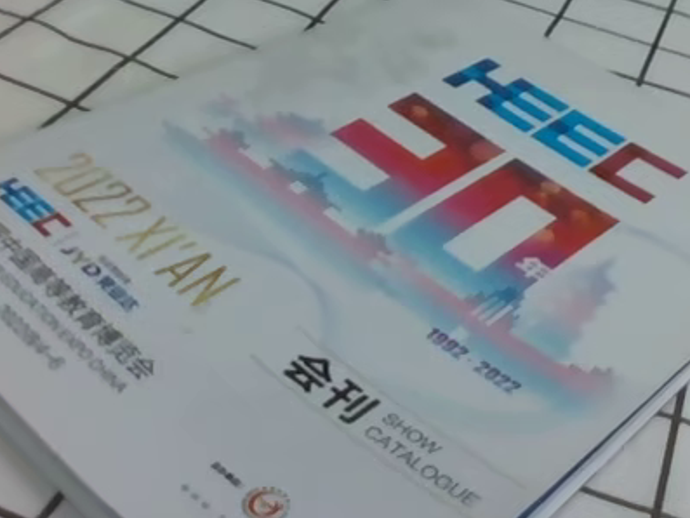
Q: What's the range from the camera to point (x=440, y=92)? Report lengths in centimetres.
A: 42.3
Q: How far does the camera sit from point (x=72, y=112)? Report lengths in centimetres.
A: 39.5
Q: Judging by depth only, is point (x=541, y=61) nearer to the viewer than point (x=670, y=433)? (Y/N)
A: N.
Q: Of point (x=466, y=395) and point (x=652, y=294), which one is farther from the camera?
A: point (x=652, y=294)
